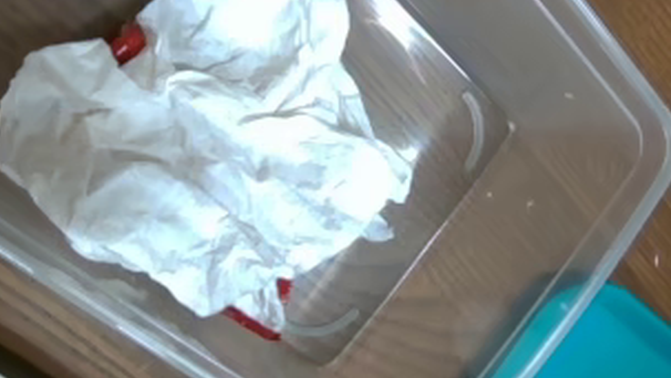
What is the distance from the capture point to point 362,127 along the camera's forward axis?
33.0cm

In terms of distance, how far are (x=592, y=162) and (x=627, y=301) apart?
0.121 meters

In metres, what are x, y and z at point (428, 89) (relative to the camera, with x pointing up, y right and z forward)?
(0.048, 0.045, 0.353)

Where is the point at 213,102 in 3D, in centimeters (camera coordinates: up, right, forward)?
(3.3, -4.6, 27.6)

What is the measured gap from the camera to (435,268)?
0.370 metres

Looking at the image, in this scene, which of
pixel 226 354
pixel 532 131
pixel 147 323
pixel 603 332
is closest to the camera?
pixel 147 323

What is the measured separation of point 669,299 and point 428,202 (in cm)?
18.0

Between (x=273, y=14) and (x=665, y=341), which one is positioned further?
(x=665, y=341)

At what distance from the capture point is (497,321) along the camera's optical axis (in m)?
0.388

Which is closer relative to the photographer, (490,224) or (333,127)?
(333,127)

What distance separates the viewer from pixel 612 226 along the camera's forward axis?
0.947 ft

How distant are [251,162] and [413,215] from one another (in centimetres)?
11.1

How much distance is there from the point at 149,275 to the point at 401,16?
0.553ft

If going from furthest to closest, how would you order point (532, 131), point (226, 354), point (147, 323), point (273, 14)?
point (532, 131) > point (226, 354) > point (273, 14) > point (147, 323)

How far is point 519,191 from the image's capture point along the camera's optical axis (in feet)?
1.248

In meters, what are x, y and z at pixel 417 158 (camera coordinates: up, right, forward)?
(0.015, 0.040, 0.357)

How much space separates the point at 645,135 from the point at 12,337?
0.277 m

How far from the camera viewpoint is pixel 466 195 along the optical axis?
1.214 ft

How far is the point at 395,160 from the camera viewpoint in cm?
28.8

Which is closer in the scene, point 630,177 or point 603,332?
point 630,177

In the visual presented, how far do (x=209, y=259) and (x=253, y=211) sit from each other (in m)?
0.026

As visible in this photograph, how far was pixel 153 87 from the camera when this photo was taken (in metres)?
0.266

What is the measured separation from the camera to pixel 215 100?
0.276 m
